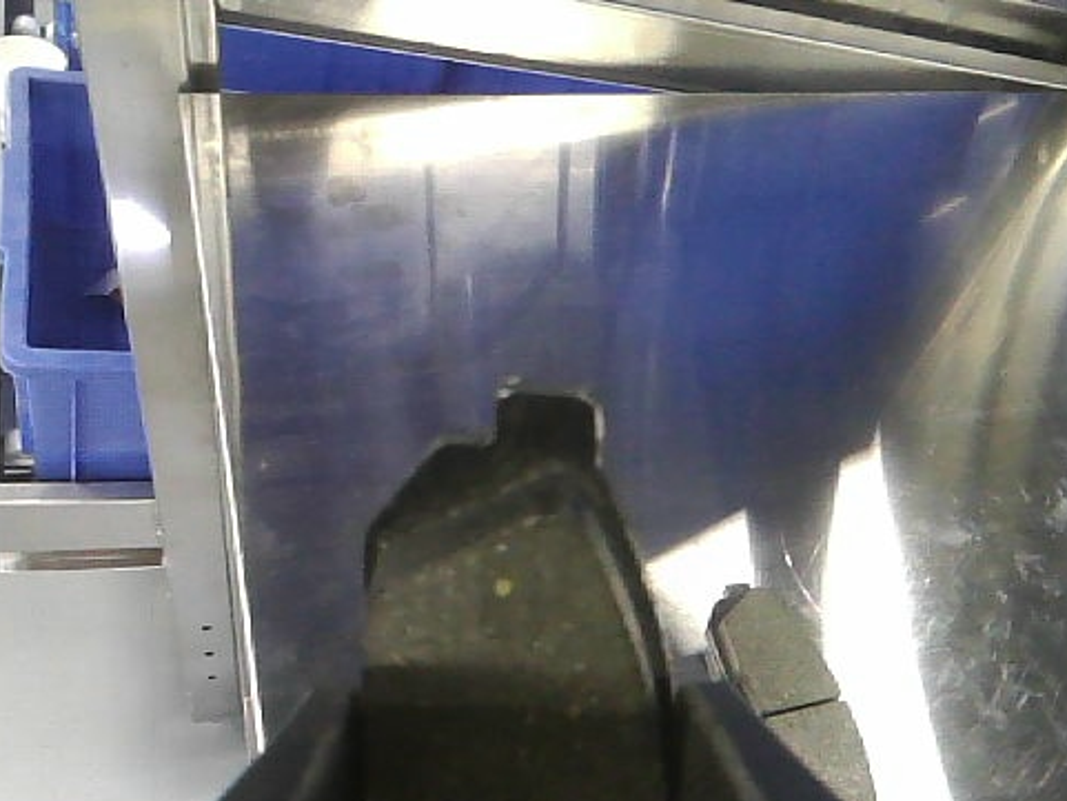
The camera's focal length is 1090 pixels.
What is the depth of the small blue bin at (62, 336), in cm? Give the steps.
Real size ≈ 35.8 cm
Endpoints: (18, 71), (87, 480)
Apparent size = √((87 - 18)² + (480 - 71)²) = 415 px
Distance = focal length · real size / apparent size = 1090 · 35.8 / 415 = 94.0 cm
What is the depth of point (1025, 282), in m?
0.570
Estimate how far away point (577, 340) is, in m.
0.484
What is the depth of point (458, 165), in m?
0.548
